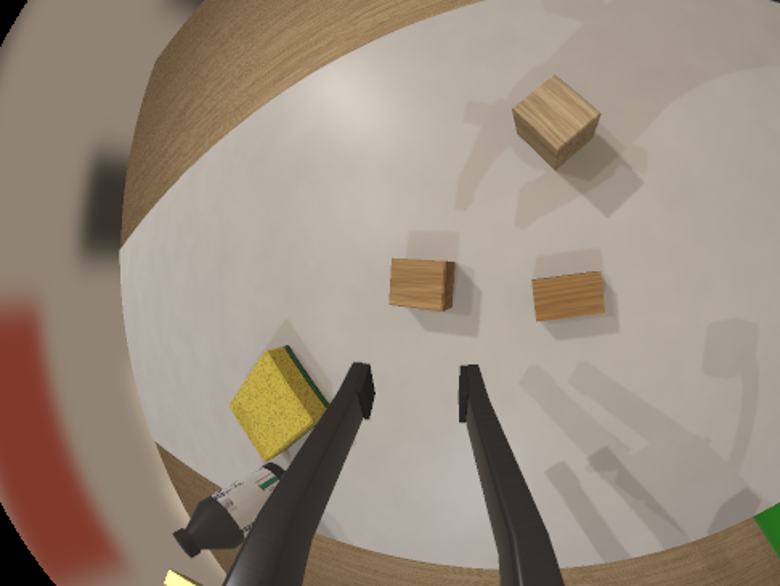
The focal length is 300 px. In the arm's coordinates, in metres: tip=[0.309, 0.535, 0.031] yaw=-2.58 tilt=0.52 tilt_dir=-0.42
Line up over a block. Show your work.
Block: pixel (422, 284)
Where the gripper would land: (468, 334)
Error right in the image ≈ -0.024 m
Error up in the image ≈ 0.034 m
Image right, in the arm's axes = (cos(yaw), sin(yaw)) = (cos(-2.58), sin(-2.58)) = (-0.846, -0.533)
Image up, in the arm's axes = (-sin(yaw), cos(yaw)) = (0.533, -0.846)
Move = error right × image right + error up × image up = -0.024 × (-0.846, -0.533) + 0.034 × (0.533, -0.846) = (0.038, -0.016) m
Goal = tip + move = (0.309, 0.535) + (0.038, -0.016) = (0.347, 0.519) m
Distance to move = √(0.038² + (-0.016)²) = 0.041 m
Lined up to begin with (within 0.02 m)? 0.041 ≥ 0.02, so no
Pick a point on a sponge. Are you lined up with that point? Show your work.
Sponge: pixel (278, 402)
Where the gripper would land: (468, 334)
Error right in the image ≈ -0.157 m
Error up in the image ≈ -0.070 m
Image right, in the arm's axes = (cos(yaw), sin(yaw)) = (cos(-2.58), sin(-2.58)) = (-0.846, -0.533)
Image up, in the arm's axes = (-sin(yaw), cos(yaw)) = (0.533, -0.846)
Move = error right × image right + error up × image up = -0.157 × (-0.846, -0.533) + (-0.070) × (0.533, -0.846) = (0.096, 0.143) m
Goal = tip + move = (0.309, 0.535) + (0.096, 0.143) = (0.405, 0.678) m
Distance to move = √(0.096² + 0.143²) = 0.172 m
Lined up (within 0.02 m)? 0.172 ≥ 0.02, so no
